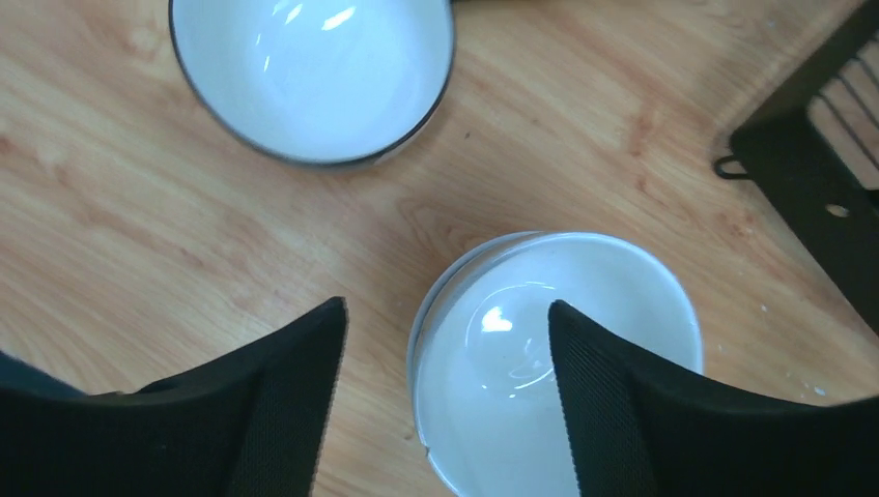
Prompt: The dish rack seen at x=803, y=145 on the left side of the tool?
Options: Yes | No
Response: No

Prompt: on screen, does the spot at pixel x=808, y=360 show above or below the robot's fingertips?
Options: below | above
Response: below

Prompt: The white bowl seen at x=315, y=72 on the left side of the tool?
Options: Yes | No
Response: Yes

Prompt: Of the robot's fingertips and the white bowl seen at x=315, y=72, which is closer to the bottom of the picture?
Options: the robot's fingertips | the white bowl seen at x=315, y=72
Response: the robot's fingertips

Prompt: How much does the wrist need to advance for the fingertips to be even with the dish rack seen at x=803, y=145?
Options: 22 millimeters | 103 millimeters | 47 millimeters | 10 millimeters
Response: 103 millimeters

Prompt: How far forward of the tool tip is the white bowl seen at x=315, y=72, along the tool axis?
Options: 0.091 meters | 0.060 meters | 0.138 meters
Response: 0.138 meters

